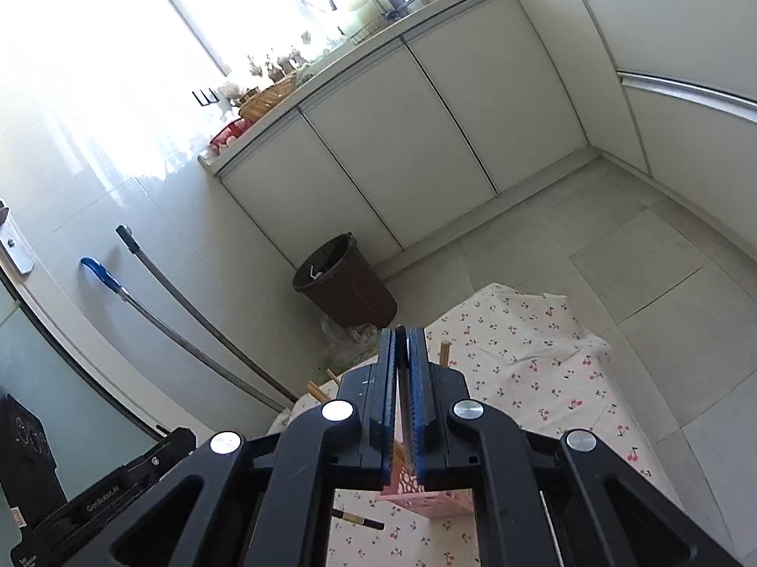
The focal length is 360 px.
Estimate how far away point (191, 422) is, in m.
0.532
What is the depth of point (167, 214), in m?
0.878
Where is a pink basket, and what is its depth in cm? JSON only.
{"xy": [413, 503], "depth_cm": 31.8}
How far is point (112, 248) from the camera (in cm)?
64.7
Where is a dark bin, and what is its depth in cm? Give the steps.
Pixel: (349, 291)
Endpoints: (319, 308), (374, 272)
Size in pixels = sqrt((374 - 319)^2 + (308 - 272)^2) = 66 px
Actual size: about 21.2 cm
Depth = focal length * actual size / size in pixels = 360 * 21.2 / 66 = 115.6 cm
